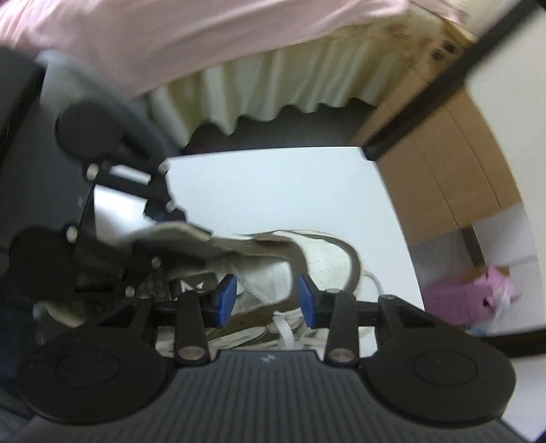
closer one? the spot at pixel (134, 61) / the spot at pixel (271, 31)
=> The spot at pixel (134, 61).
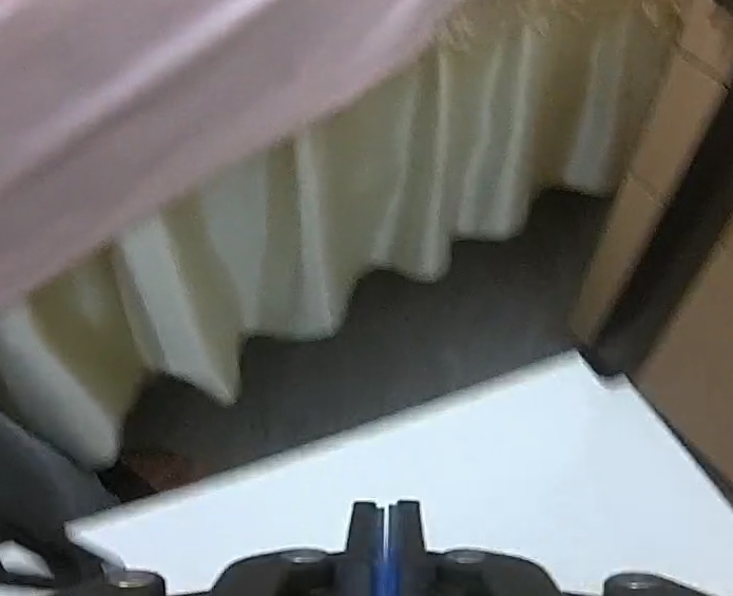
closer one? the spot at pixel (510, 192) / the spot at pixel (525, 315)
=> The spot at pixel (510, 192).
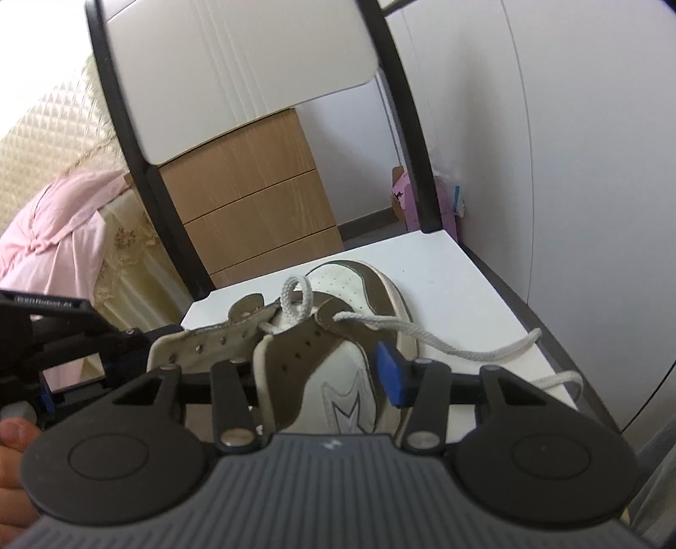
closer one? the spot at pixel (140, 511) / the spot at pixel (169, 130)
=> The spot at pixel (140, 511).
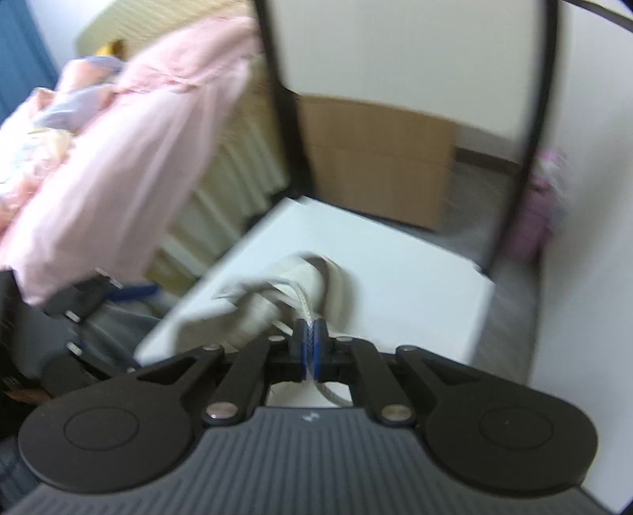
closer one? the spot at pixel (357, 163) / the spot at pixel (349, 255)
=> The spot at pixel (349, 255).
